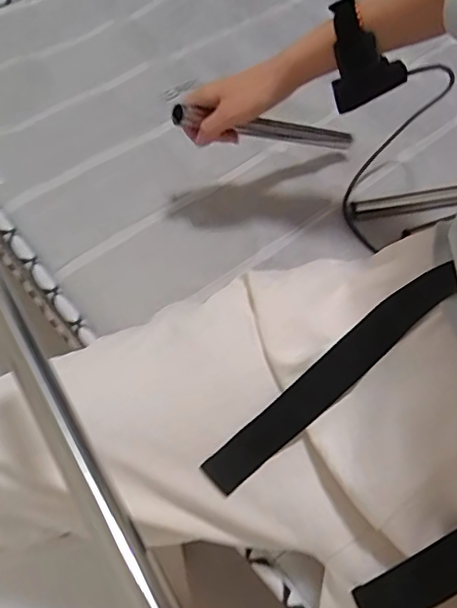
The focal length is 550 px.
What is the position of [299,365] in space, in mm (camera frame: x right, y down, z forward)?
(55, 48, 420)

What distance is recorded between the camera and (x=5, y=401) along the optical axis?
17.87 inches

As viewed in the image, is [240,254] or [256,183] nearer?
[240,254]

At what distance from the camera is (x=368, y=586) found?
37.8 centimetres

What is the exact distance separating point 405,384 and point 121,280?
13.11 inches

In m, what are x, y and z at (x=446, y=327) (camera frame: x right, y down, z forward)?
(0.147, 0.016, 0.365)

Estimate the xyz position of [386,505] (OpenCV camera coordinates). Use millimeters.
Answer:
(108, 139, 370)

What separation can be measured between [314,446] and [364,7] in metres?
0.370

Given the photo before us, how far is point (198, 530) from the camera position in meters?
0.439

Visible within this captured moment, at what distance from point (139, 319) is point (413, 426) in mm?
311

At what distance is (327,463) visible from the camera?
0.399 meters

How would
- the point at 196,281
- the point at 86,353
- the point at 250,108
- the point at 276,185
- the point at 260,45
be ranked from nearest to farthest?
the point at 86,353
the point at 250,108
the point at 196,281
the point at 276,185
the point at 260,45

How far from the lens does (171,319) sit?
0.486 metres

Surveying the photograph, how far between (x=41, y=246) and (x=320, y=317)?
0.340 meters

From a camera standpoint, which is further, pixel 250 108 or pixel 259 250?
pixel 259 250

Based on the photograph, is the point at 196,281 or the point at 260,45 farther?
the point at 260,45

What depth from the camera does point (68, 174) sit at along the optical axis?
0.674 m

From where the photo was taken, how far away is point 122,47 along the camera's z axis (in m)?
0.843

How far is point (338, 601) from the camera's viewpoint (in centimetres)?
40.1

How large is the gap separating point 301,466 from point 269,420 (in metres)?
0.044

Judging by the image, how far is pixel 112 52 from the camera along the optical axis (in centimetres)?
83.5

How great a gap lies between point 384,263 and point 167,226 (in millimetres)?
284

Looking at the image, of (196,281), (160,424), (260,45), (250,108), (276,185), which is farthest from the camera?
(260,45)
